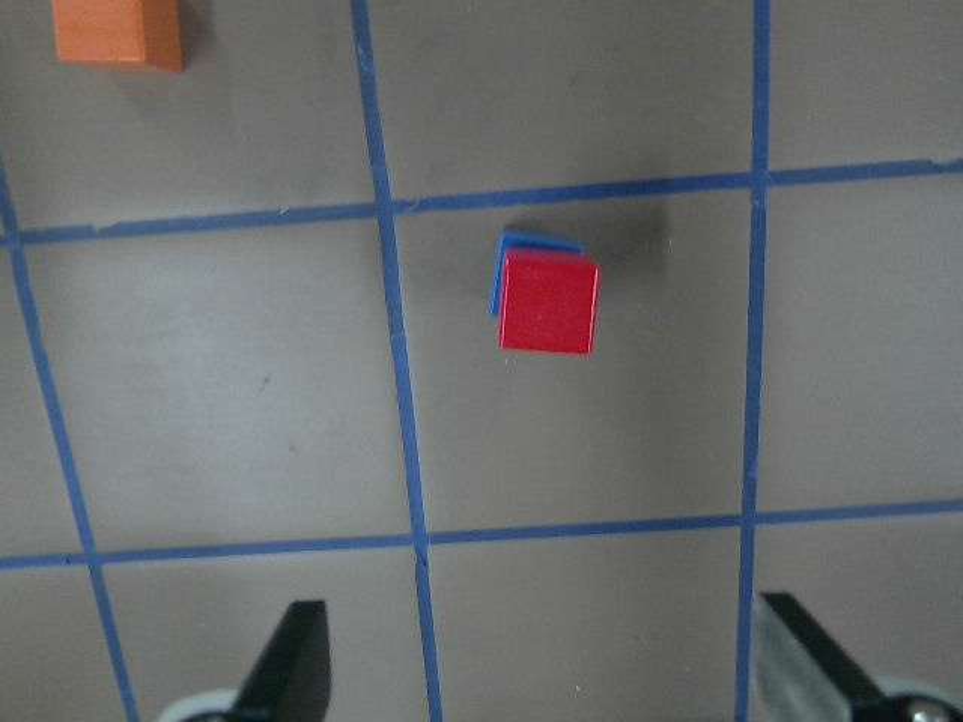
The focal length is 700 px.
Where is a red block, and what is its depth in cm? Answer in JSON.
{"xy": [549, 286], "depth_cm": 36.3}
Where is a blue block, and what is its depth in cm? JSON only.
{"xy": [513, 239], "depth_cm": 40.5}
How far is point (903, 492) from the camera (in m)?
0.50
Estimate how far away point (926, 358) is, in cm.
46.9
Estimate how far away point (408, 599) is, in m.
0.53
